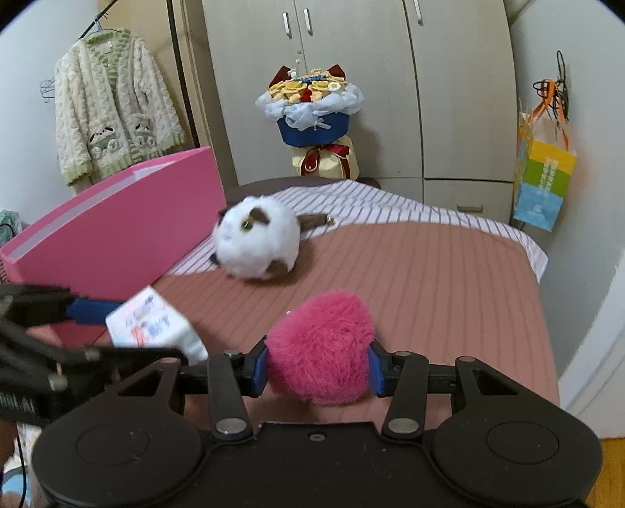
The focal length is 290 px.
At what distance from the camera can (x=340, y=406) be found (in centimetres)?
14.8

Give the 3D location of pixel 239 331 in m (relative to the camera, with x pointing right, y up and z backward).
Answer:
(-0.057, -0.041, -0.209)

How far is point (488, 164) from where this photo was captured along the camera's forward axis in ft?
2.65

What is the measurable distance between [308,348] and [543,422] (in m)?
0.09

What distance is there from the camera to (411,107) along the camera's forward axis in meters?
0.78

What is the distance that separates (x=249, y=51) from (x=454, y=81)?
0.69 meters

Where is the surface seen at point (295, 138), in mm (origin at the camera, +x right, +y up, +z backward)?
(-54, 364, -702)

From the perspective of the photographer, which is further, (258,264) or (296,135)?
(296,135)

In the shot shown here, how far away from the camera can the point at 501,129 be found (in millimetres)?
722

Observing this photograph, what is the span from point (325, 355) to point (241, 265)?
12.7 centimetres

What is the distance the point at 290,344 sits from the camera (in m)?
0.12

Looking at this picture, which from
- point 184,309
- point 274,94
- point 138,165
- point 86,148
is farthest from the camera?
point 86,148

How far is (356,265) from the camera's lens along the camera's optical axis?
0.849ft

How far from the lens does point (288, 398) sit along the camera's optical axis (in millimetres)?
156

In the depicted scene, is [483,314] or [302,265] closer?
[483,314]

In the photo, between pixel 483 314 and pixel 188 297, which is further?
pixel 188 297

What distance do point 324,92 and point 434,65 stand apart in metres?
0.40

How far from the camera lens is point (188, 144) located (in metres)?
1.13

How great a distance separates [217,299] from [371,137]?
0.84m

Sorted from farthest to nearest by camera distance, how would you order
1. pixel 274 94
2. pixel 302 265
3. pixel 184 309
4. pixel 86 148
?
pixel 86 148 → pixel 274 94 → pixel 302 265 → pixel 184 309

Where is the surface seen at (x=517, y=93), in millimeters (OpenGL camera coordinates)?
(667, 608, -643)

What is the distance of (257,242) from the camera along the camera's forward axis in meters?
0.21

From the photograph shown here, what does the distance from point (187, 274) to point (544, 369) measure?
327 mm
